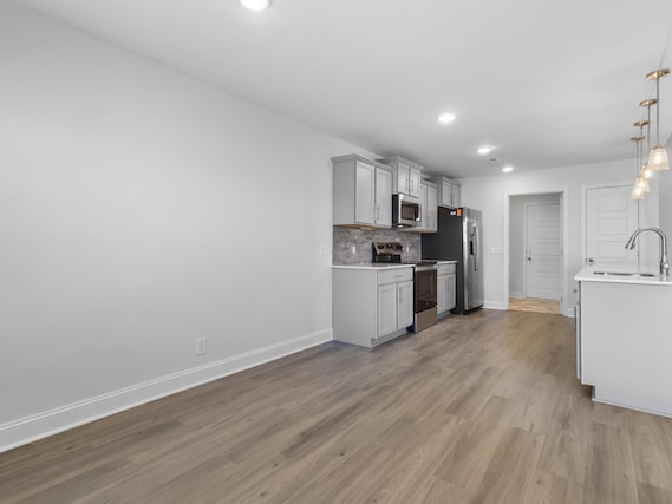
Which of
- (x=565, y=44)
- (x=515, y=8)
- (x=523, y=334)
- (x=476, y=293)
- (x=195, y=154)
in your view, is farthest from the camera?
(x=476, y=293)

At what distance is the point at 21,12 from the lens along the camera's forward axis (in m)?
1.95

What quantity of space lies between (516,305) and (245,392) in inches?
239

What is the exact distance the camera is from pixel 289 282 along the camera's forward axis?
3708 mm

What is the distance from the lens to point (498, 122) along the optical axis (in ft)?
12.6

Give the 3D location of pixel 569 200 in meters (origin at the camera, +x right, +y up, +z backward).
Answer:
(3.73, 0.83, -5.90)

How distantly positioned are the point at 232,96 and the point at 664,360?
12.4 ft

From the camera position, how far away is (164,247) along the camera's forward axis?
261 cm

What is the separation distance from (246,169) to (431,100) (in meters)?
1.79

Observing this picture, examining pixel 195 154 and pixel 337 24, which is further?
pixel 195 154

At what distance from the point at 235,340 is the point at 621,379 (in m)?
2.96

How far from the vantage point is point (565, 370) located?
11.0ft

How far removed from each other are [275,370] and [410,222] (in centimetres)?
285

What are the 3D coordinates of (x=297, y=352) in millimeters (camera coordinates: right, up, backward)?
(-419, -1061, -3760)

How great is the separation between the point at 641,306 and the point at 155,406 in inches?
135

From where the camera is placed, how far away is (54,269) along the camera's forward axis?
6.77ft

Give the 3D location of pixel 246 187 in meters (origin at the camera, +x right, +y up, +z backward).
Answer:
(-0.83, 0.59, -3.23)

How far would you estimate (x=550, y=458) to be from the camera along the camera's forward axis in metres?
1.93

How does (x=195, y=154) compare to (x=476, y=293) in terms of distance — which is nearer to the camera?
(x=195, y=154)

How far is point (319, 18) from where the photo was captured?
2096 millimetres

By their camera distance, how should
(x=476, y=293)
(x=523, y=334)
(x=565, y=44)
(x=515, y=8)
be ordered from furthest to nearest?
1. (x=476, y=293)
2. (x=523, y=334)
3. (x=565, y=44)
4. (x=515, y=8)

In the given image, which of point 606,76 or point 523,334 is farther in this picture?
point 523,334

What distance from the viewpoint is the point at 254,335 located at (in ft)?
10.9
